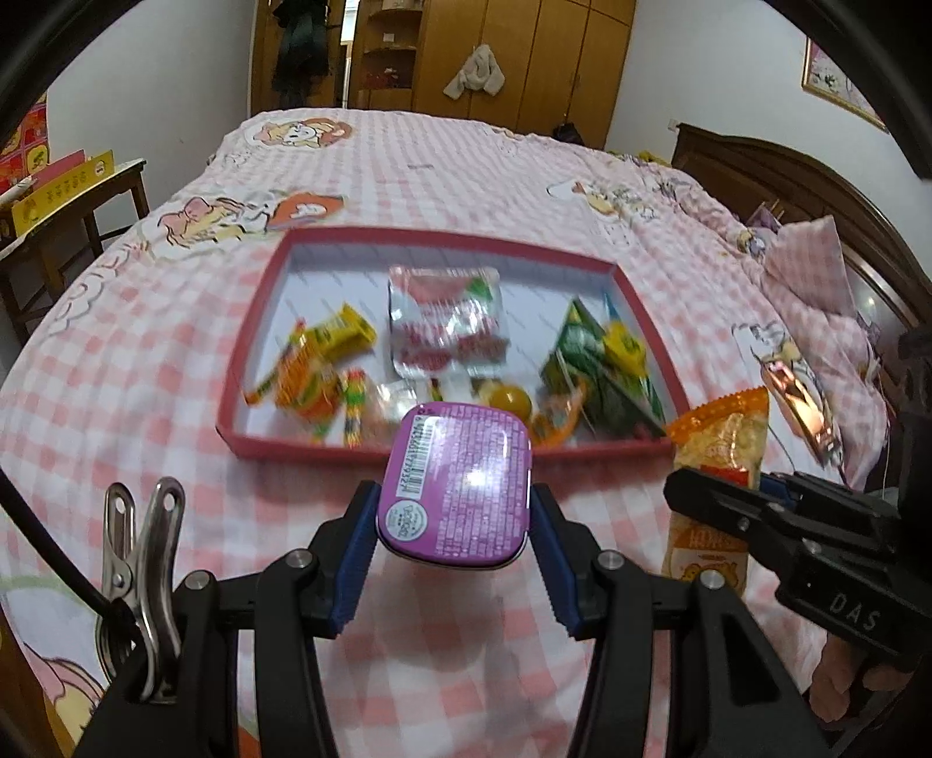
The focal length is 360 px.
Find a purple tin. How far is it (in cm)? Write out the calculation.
Position in the image: (458, 484)
Edge pixels: (384, 474), (530, 495)
Span in the image = √((530 − 384)² + (495 − 474)²) = 148 px
True span ≈ 4.7 cm
Distance = focal length × true span / span in the image = 360 × 4.7 / 148 = 11.4 cm
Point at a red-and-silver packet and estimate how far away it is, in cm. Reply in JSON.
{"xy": [446, 321], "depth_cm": 20.1}
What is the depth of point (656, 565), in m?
0.168
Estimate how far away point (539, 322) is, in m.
0.259
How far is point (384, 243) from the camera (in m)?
0.253
